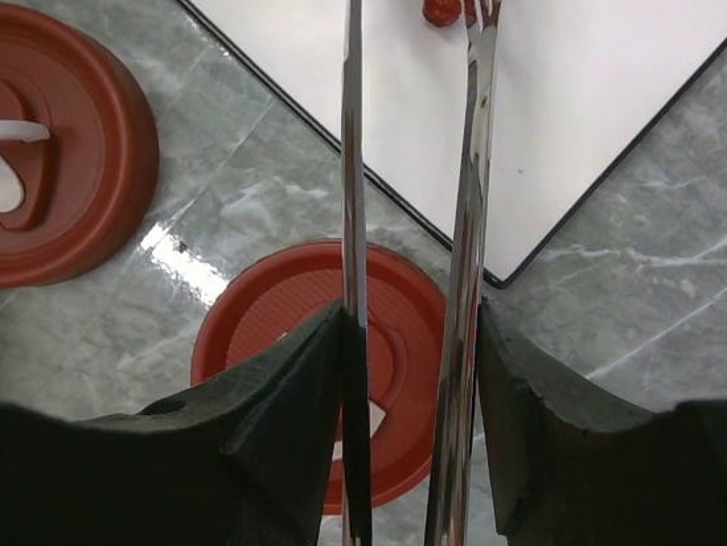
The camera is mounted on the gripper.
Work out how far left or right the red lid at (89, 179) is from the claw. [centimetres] 13.4 cm left.
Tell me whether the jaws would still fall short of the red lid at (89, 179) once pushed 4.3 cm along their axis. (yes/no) Yes.
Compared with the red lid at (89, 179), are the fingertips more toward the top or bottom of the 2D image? Bottom.
